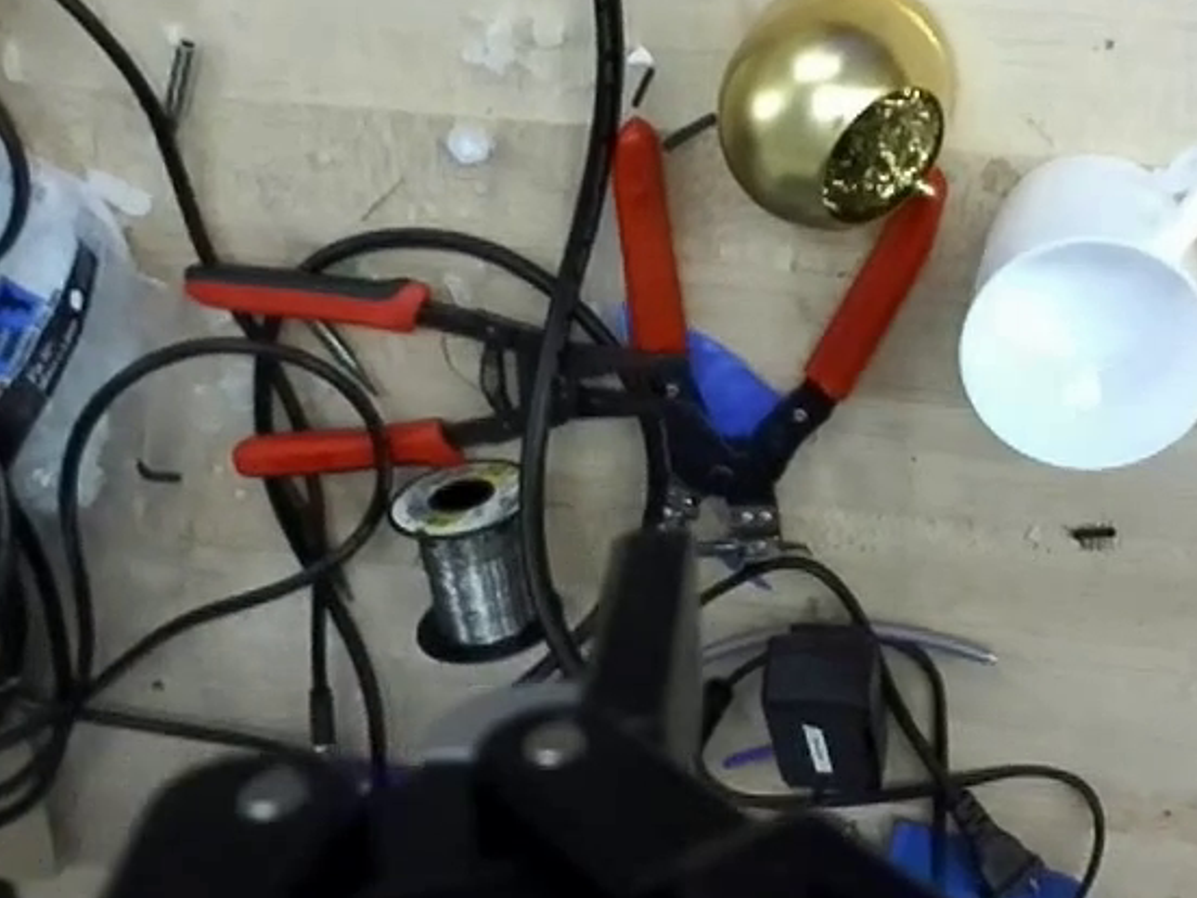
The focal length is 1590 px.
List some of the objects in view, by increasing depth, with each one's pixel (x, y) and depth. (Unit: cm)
1. red handled pliers: [391, 304], 53.6 cm
2. solder wire spool: [465, 526], 54.4 cm
3. black power adapter: [825, 708], 55.7 cm
4. red handled pliers: [705, 463], 56.3 cm

